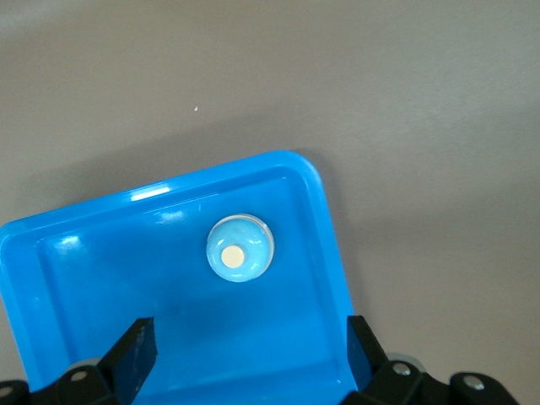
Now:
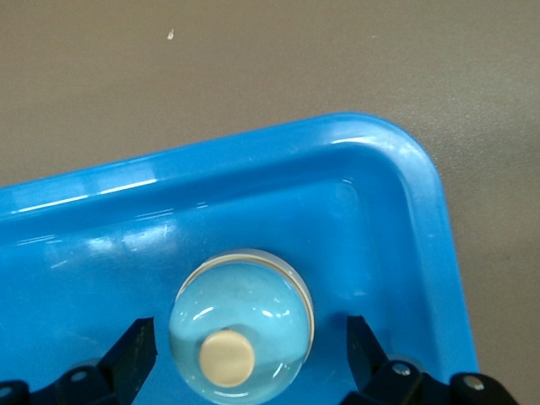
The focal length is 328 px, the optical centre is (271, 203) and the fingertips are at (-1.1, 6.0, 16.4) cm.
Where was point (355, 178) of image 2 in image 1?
[286, 177]
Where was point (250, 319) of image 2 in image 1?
[242, 241]
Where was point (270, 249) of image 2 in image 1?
[250, 212]
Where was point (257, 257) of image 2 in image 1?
[244, 216]
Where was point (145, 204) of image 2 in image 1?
[189, 195]
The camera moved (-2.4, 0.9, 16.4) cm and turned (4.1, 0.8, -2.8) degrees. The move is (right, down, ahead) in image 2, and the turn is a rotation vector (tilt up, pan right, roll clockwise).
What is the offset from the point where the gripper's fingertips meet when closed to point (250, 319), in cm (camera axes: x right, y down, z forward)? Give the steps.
Same point in image 1: (242, 241)
Lens distortion: small
With the camera's turn undone = (242, 241) rotated by (-4.1, -0.8, 2.8) degrees = (235, 263)
Shift in y = 263 - 319 = -56 px
Pixels from centre = 263 - 203 = 60 px
Depth = (focal length * move down - pixels from centre * move ahead) / shift = (328 * 0.9 - 60 * 16.4) / (-56) = (295.2 - 984) / (-56) = -688.8 / (-56) = 12.3 cm
Right of the camera = (x - centre x) * depth / focal length = (250 - 271) * 12.3 / 328 = -0.8 cm
Down from the camera = (y - centre y) * depth / focal length = (319 - 203) * 12.3 / 328 = 4.4 cm
Offset = (right, down, depth) - fingertips = (-0.8, 4.4, 12.3) - (-1.1, 6.0, 16.4) = (0.3, -1.6, -4.1) cm
Between the fingers? no
